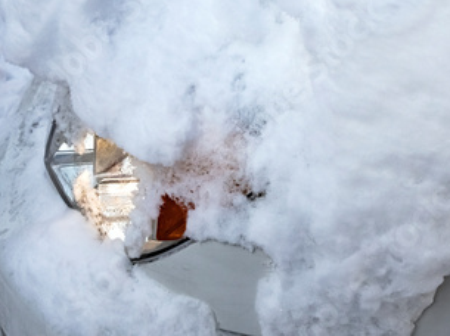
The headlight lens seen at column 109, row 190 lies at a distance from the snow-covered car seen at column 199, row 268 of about twenty-six centimetres.
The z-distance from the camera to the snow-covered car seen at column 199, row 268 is one hundred seventy-two centimetres.
